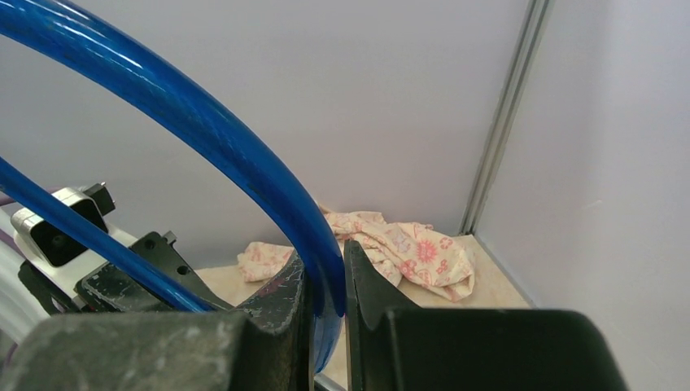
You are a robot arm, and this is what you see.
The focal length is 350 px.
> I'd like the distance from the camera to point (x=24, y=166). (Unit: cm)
around 58.7 centimeters
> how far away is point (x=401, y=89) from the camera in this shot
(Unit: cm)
around 68.6 centimeters
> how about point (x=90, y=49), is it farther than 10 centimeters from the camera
nope
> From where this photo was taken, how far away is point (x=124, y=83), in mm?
around 72 millimeters
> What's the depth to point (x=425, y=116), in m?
around 0.733 meters
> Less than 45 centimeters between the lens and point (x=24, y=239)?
yep
